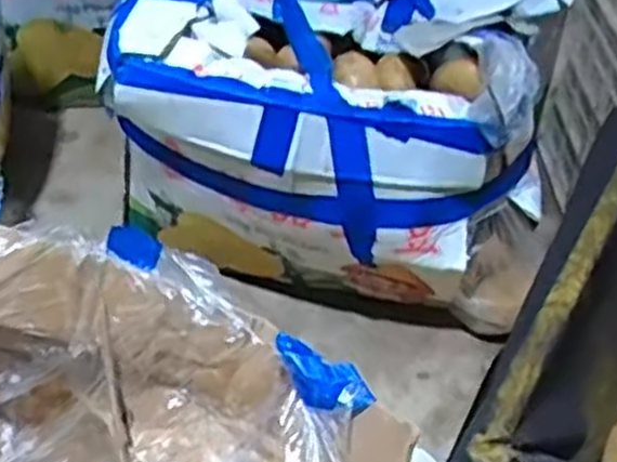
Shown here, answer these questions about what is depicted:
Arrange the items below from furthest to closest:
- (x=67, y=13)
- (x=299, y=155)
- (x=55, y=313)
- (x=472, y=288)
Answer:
(x=67, y=13) > (x=472, y=288) > (x=299, y=155) > (x=55, y=313)

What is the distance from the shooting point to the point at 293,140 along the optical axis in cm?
94.1

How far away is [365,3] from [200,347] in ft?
2.308

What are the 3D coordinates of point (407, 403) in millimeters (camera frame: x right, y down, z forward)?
(119, 206, 1042)

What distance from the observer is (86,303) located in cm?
59.2

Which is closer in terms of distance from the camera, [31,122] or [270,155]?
[270,155]

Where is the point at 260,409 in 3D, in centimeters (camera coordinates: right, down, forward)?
(-3.3, 12.2, 59.1)

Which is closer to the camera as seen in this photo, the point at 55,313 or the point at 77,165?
the point at 55,313

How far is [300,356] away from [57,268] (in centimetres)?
17.8

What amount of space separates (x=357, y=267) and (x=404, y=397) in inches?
6.53

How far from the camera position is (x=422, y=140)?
0.948m

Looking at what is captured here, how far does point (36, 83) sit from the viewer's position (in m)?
1.353

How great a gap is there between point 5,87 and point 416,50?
22.25 inches

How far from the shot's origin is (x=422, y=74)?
106.4cm

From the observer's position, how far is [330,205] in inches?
38.49

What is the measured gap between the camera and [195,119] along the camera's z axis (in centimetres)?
95.6

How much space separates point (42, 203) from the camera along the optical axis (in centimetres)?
123.7

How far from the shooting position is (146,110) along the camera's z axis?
971mm

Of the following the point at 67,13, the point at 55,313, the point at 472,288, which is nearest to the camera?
the point at 55,313

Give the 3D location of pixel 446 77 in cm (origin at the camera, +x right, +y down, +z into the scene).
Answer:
(16.3, -18.2, 102.8)

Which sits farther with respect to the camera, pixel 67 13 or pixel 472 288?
pixel 67 13

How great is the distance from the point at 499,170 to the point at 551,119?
44.2 centimetres

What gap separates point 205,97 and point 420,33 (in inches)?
12.99
